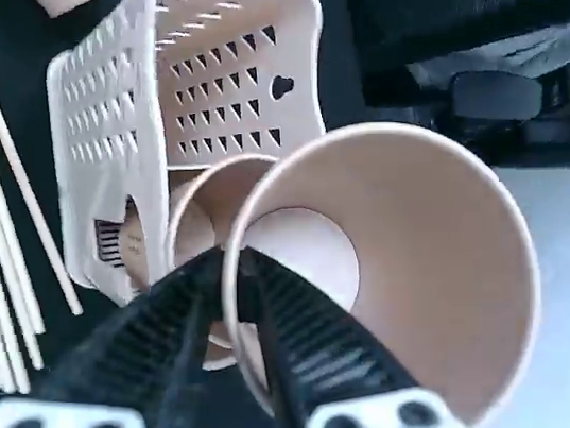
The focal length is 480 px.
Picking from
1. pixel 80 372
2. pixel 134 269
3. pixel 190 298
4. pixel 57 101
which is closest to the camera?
pixel 80 372

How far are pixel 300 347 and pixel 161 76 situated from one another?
248mm

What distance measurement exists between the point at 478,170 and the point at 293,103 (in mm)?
97

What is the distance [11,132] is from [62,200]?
47 millimetres

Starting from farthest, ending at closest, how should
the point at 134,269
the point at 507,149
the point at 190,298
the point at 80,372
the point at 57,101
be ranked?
the point at 507,149 → the point at 57,101 → the point at 134,269 → the point at 190,298 → the point at 80,372

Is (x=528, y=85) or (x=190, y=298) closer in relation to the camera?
(x=190, y=298)

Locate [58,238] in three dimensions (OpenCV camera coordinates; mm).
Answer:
(-136, 15, 287)

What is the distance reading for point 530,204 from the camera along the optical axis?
136.0 cm

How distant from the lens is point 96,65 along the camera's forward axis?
21.1 cm

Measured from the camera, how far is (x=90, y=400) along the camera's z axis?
81 mm

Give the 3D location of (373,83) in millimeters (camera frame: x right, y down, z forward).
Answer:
(152, -225, 826)

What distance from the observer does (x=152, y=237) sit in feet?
0.574

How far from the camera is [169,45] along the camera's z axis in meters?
0.263

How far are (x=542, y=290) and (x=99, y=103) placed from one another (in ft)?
3.864

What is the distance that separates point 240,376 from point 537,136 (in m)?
1.248

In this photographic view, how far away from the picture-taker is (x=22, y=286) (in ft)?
0.897

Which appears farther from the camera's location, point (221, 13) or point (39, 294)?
point (39, 294)

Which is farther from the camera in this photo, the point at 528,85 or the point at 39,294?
the point at 528,85

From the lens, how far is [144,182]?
178 mm

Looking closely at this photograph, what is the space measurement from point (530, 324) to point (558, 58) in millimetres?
760

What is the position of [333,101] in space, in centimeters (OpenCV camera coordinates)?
(4.3, -9.9, 42.2)

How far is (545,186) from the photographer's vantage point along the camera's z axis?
132.8 centimetres

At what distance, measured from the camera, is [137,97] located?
17.2 centimetres
